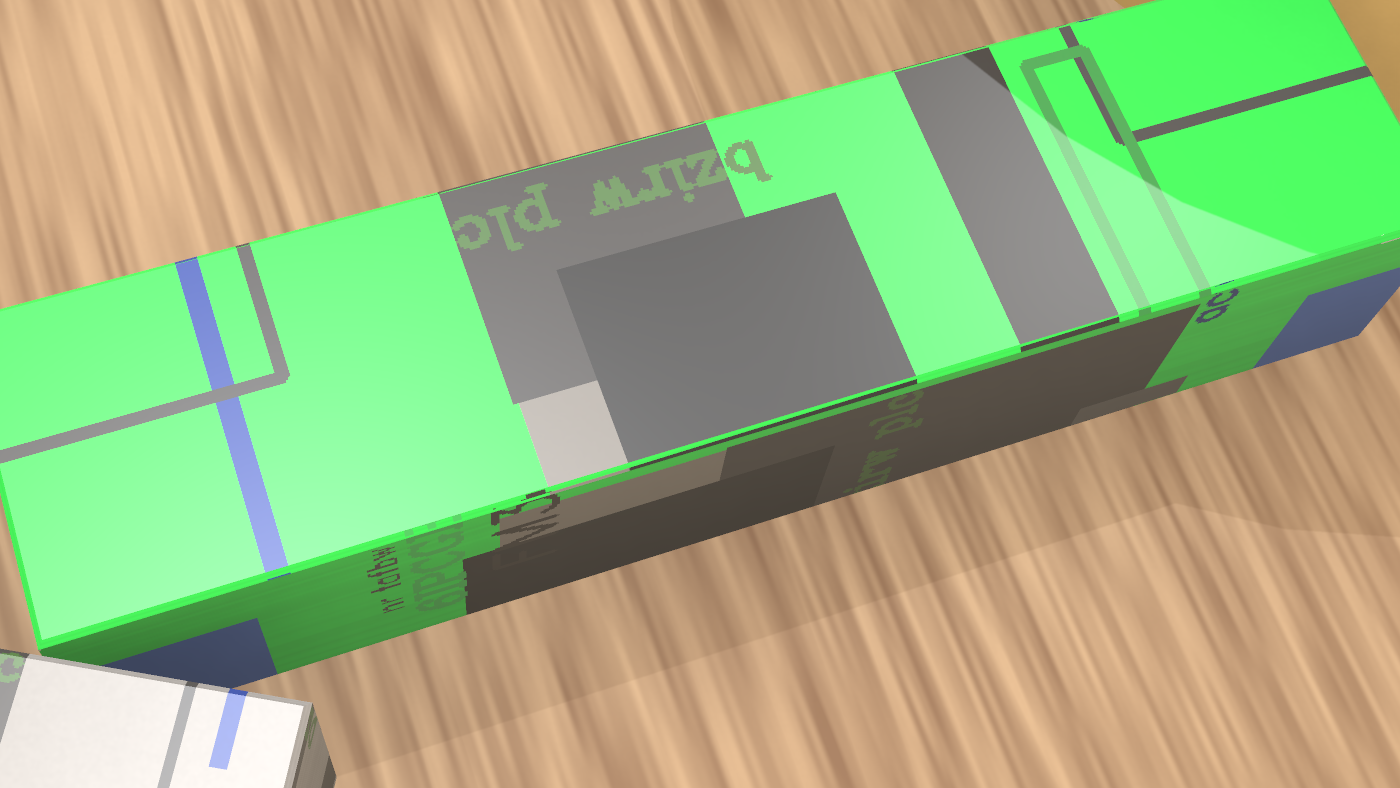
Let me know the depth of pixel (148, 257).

308 millimeters

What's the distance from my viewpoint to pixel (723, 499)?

283 millimeters

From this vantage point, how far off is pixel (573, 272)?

270 millimeters

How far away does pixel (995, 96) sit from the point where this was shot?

287 millimeters

